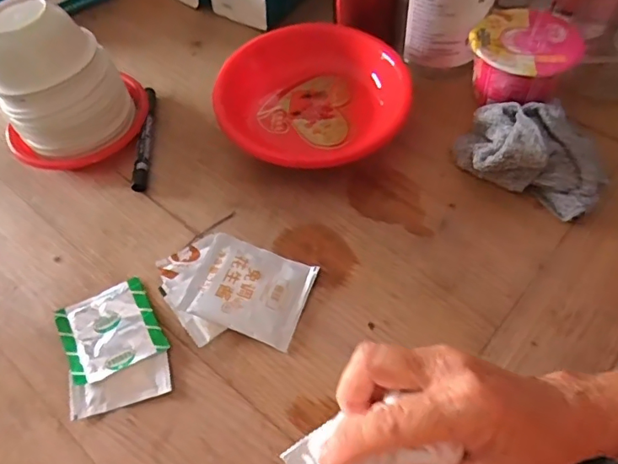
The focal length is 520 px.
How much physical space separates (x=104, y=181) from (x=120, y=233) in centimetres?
6.9

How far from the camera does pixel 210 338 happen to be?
415mm

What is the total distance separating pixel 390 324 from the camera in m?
0.417

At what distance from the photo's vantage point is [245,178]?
507mm

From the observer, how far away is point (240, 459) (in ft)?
1.216

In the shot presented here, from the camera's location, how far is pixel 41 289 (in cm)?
45.4

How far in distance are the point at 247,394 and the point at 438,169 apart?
273mm

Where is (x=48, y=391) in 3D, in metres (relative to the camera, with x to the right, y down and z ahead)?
(-0.205, 0.126, 0.406)

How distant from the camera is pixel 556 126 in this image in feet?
1.517

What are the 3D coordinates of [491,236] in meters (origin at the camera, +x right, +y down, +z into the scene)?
(0.161, 0.004, 0.455)

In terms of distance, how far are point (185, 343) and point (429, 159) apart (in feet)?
0.948

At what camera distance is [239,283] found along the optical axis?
0.430 metres

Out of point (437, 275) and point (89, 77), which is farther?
point (89, 77)

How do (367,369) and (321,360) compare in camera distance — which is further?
(321,360)

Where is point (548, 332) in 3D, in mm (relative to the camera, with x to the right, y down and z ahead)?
(188, 79, 404)

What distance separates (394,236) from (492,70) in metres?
0.183

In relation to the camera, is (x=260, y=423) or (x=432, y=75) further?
(x=432, y=75)

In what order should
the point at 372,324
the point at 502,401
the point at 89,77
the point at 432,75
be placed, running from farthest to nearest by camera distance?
the point at 432,75, the point at 89,77, the point at 372,324, the point at 502,401

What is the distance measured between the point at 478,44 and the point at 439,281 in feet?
0.760

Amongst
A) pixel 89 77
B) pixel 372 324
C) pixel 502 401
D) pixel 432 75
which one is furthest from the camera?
pixel 432 75

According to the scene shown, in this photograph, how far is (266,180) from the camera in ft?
1.647

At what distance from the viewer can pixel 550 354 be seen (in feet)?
1.290

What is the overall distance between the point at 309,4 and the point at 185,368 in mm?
478
